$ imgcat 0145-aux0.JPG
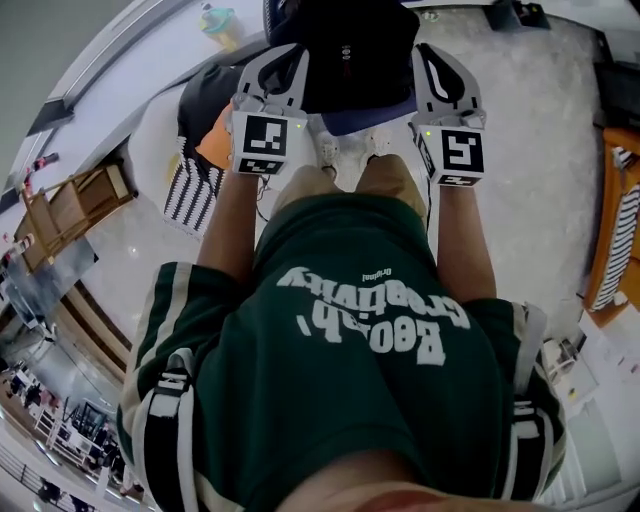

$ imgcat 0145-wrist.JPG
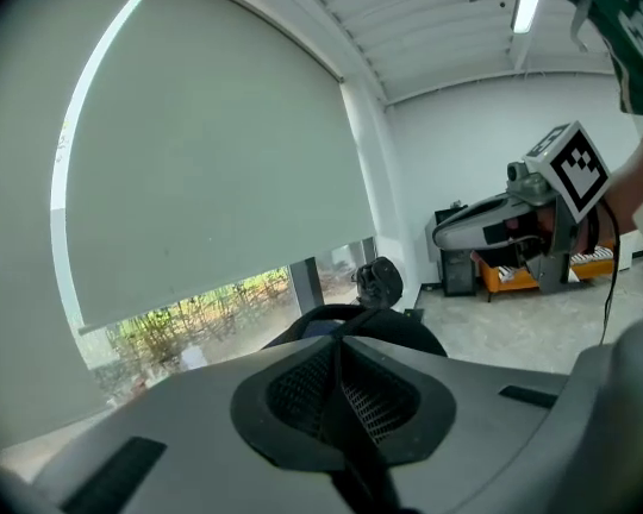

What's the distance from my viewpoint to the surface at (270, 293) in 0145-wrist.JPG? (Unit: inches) 35.9 inches
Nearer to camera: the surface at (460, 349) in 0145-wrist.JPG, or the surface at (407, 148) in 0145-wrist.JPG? The surface at (460, 349) in 0145-wrist.JPG
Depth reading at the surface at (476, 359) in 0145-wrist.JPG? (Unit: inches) 42.4 inches
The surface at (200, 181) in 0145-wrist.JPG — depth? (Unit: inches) 21.2 inches
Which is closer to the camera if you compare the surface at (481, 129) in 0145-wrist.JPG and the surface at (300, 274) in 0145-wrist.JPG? The surface at (300, 274) in 0145-wrist.JPG
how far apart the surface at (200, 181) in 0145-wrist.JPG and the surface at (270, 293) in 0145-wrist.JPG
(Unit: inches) 23.6 inches
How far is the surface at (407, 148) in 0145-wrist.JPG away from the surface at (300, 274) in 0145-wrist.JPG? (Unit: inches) 109.8 inches
